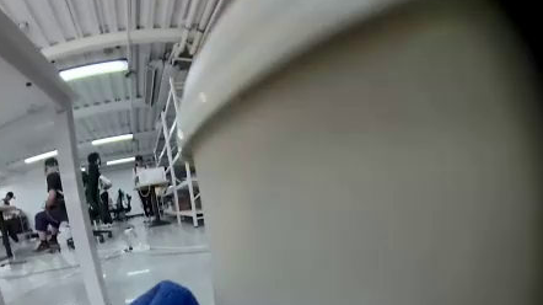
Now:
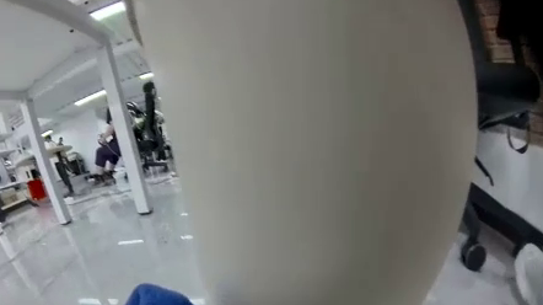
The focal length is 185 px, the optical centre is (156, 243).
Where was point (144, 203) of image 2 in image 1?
out of view
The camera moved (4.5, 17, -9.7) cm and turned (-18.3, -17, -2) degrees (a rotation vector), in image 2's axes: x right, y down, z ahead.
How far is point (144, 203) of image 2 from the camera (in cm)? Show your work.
Match in image 1: out of view, so can't triangulate
Depth by eye ~ 72.9 cm
